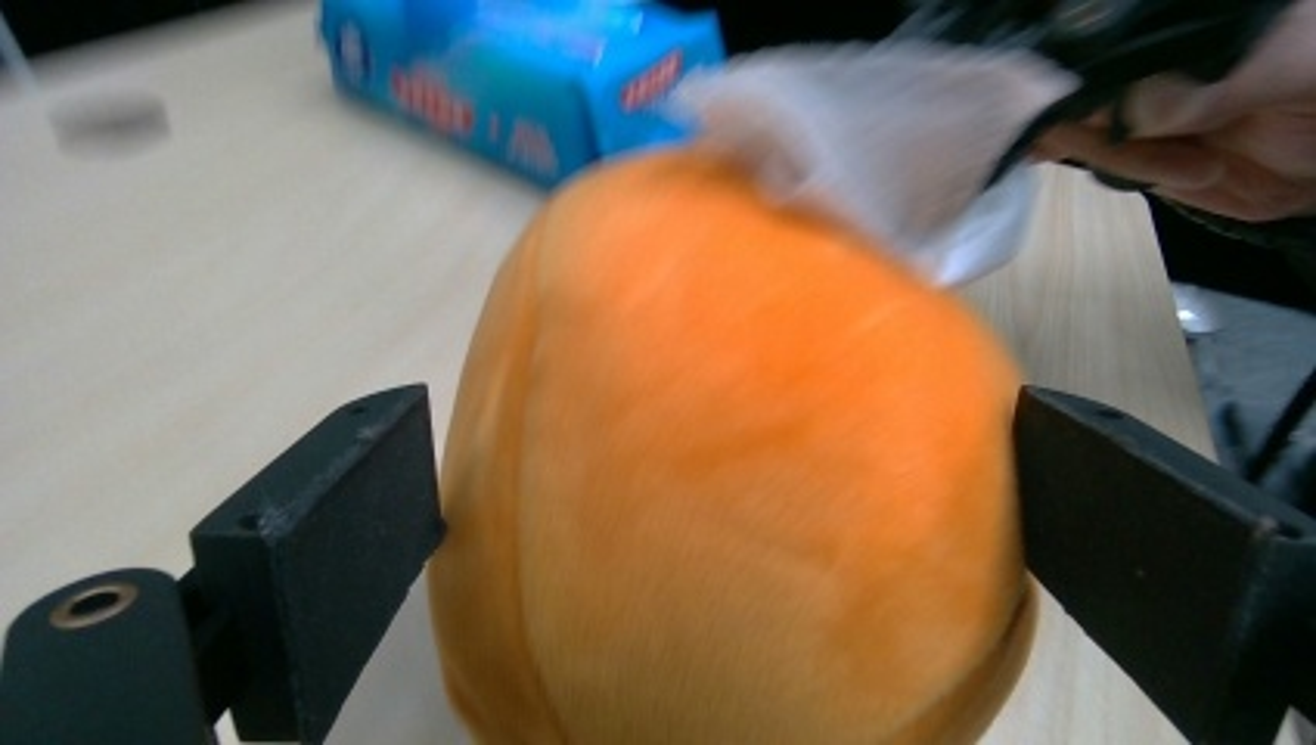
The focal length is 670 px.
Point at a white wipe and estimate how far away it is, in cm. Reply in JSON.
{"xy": [870, 131], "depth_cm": 11.0}
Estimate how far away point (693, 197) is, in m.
0.09
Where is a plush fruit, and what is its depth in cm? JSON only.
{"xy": [727, 563], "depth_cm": 8.0}
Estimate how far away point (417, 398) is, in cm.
8.7
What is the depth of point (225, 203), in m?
0.29
